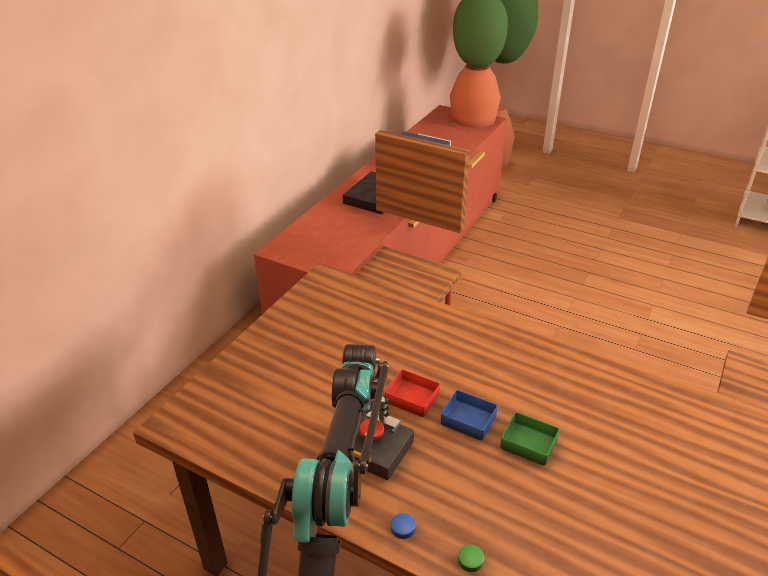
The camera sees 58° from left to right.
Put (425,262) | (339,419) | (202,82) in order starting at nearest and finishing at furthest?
(339,419)
(202,82)
(425,262)

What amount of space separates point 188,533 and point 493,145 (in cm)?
272.4

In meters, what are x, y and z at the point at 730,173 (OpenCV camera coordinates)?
(2.349, -0.776, 4.719)

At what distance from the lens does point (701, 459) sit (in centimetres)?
186.7

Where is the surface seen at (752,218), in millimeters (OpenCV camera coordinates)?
(2162, -408, 4085)

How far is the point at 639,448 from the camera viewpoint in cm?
189.9

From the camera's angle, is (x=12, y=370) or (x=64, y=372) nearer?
(x=12, y=370)

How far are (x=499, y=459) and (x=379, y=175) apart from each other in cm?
144.8

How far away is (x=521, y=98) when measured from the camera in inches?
213.68

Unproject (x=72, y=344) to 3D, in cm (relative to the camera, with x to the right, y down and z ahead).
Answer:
(-116.0, 21.0, 259.2)

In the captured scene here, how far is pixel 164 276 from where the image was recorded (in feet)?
9.609

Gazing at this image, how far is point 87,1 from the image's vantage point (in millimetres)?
2232

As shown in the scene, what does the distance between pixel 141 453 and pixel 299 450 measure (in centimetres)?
122.4

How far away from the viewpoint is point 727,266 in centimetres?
385.2

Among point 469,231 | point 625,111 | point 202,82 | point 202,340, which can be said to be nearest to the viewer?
point 202,82

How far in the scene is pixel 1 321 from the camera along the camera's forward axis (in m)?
2.294

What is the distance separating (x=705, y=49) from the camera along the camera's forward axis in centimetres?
461.1

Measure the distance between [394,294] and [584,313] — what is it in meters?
1.460

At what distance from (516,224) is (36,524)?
9.653 feet

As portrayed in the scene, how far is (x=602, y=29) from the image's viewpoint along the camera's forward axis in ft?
15.949

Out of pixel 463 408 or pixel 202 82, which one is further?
pixel 202 82

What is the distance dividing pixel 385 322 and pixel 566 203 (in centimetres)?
246.6

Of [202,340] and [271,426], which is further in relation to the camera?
[202,340]
